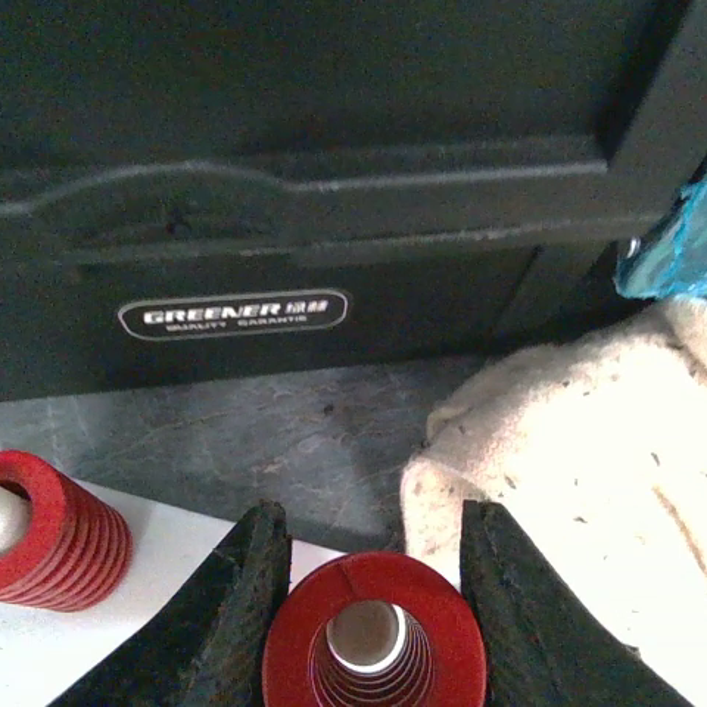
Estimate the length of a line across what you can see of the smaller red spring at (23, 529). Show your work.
Actual size: about 3.1 cm
Opposite edges: (13, 602), (34, 456)
Size in the image = sqrt((34 - 13)^2 + (602 - 456)^2) = 148 px
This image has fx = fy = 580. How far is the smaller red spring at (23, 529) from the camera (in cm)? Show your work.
Distance from the camera = focal length * actual size / size in the image = 580 * 3.1 / 148 = 12.1 cm
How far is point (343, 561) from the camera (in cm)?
8.0
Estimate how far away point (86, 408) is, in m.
0.198
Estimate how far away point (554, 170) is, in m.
0.109
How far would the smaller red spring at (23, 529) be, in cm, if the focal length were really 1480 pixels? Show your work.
Distance from the camera = focal length * actual size / size in the image = 1480 * 3.1 / 148 = 31.0 cm
